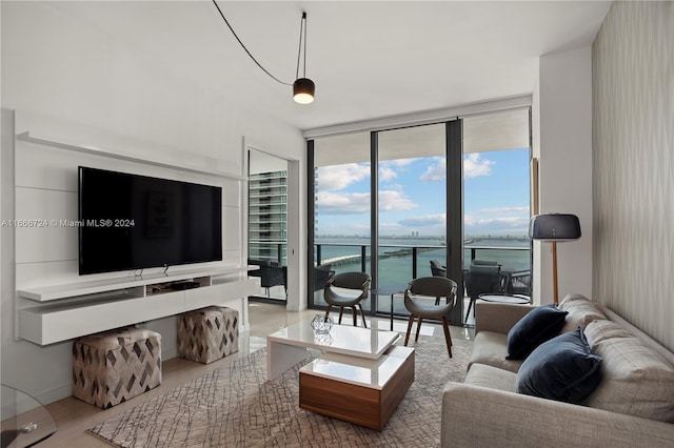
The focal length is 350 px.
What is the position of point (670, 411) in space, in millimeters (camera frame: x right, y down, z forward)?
(1160, 654, 1221)

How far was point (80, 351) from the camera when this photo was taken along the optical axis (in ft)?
8.38

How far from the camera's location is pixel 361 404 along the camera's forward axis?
6.99 feet

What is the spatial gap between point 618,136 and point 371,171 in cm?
306

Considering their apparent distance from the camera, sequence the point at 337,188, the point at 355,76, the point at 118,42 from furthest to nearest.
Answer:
the point at 337,188 → the point at 355,76 → the point at 118,42

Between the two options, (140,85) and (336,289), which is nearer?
(140,85)

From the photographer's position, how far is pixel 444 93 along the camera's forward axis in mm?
3982

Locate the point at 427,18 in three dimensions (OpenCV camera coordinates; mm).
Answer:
(664, -1519, 2588)

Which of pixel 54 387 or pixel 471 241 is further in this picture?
pixel 471 241

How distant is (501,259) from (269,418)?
338cm

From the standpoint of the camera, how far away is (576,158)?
10.1ft

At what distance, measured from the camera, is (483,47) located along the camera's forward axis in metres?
3.00

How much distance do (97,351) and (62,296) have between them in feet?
1.53

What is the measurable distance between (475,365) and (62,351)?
292cm

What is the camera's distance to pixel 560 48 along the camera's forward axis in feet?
9.91

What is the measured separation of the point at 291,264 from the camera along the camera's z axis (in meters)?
5.45

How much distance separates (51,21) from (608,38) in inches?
158

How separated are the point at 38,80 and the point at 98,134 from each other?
1.61 feet

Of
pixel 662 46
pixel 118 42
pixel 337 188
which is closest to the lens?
pixel 662 46

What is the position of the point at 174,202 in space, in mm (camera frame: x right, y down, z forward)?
(-1544, -205, 3328)

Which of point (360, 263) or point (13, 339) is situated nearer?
point (13, 339)

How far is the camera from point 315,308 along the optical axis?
18.0ft

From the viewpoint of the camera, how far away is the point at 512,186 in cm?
429
